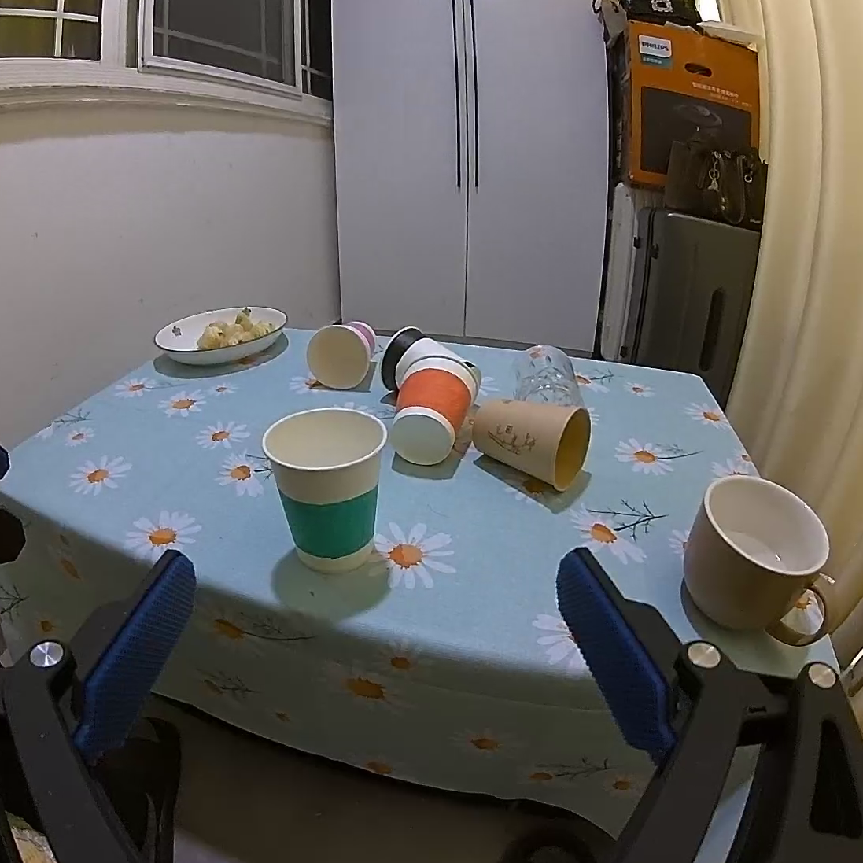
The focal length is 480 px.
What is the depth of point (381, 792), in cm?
49.7
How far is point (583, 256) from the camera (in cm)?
152.4
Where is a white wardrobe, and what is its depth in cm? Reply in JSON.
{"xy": [472, 122], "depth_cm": 141.9}
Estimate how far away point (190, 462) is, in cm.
43.3
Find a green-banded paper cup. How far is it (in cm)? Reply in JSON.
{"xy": [323, 452], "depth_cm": 31.7}
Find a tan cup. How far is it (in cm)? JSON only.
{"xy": [756, 587], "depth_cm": 19.9}
